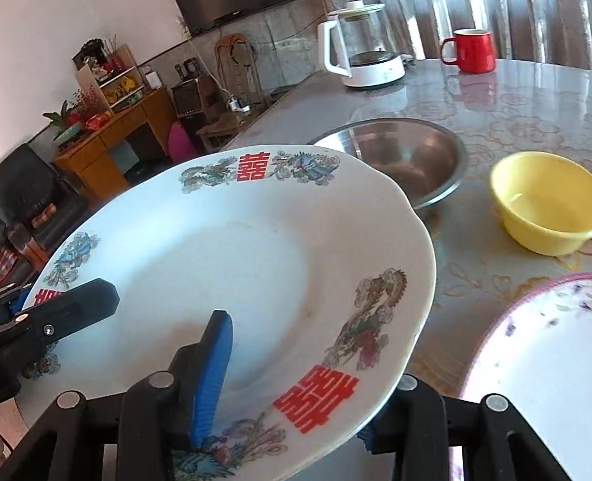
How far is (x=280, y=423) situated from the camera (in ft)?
0.25

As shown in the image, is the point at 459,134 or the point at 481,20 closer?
the point at 459,134

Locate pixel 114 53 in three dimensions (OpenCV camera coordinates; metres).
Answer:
(-1.777, -1.854, 2.388)

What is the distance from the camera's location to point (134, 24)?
7.011 feet

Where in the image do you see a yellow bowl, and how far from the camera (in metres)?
(549,198), 0.230 metres

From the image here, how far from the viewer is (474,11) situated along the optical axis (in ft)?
3.60

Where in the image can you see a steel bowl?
(399, 158)

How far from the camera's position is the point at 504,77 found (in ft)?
1.54

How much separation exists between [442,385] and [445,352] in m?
0.02

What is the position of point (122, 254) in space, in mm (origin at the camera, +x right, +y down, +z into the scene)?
(-100, 9, 166)

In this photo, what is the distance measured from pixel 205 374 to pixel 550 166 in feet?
1.04

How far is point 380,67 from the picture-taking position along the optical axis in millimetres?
528

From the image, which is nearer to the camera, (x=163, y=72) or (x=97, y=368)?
(x=97, y=368)

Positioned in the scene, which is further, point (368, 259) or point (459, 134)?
point (459, 134)

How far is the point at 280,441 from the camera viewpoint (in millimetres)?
67

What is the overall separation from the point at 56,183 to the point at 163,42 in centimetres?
152.1

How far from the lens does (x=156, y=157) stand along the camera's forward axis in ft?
9.28

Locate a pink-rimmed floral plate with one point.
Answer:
(590, 385)

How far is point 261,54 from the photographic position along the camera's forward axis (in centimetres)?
197.5

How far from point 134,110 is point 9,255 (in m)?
1.61
